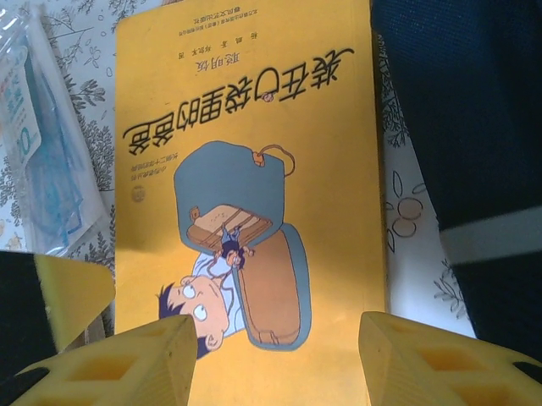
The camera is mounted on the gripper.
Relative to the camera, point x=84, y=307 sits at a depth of 0.127 m.
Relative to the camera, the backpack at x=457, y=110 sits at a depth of 0.092 m.
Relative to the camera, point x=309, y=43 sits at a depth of 0.146 m.
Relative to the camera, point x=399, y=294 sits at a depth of 0.131 m.
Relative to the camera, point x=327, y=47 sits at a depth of 0.142 m.
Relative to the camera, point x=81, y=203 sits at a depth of 0.229 m.
